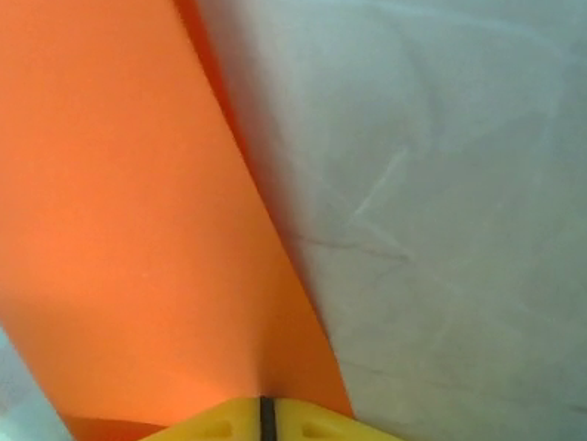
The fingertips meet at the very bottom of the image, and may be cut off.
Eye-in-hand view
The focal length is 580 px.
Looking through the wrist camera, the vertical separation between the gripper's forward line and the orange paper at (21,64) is 54 mm up.
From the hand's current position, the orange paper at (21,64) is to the left.
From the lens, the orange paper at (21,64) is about 86 mm away.
